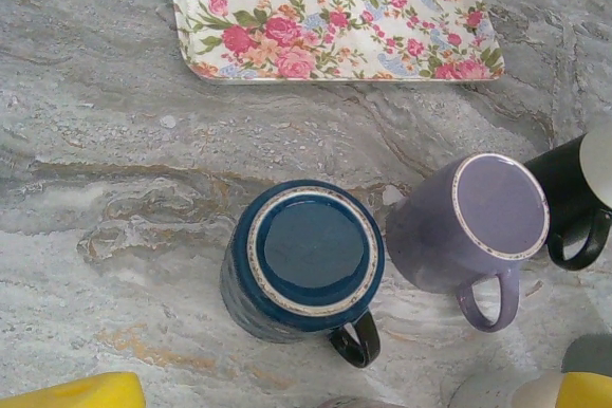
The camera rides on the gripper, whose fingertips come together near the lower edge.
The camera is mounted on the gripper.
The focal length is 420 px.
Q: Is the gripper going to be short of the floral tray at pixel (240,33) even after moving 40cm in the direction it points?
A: No
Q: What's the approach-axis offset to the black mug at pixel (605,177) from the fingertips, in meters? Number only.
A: 0.224
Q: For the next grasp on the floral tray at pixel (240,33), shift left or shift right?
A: left
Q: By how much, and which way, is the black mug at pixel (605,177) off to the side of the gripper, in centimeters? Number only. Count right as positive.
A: 18.7
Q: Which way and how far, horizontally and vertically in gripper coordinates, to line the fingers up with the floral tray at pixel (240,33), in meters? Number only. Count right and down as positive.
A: (-0.088, -0.079)
